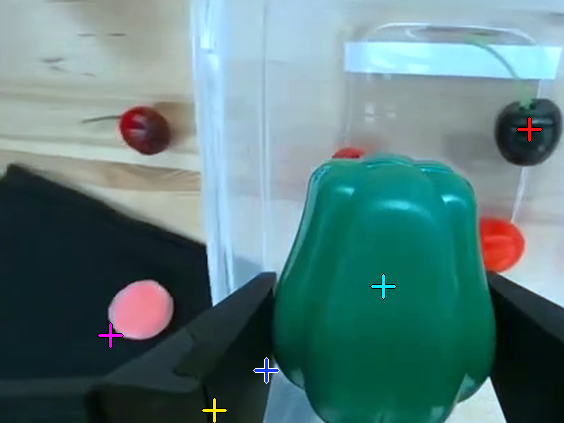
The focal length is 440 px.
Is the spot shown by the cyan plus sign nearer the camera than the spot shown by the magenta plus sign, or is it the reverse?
The spot shown by the cyan plus sign.
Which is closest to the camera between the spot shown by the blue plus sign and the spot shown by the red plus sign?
The spot shown by the blue plus sign.
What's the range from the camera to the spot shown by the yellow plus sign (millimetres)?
66 mm.
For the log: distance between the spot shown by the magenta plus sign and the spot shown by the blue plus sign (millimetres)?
221 mm.
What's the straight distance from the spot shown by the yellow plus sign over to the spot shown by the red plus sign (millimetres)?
142 mm.
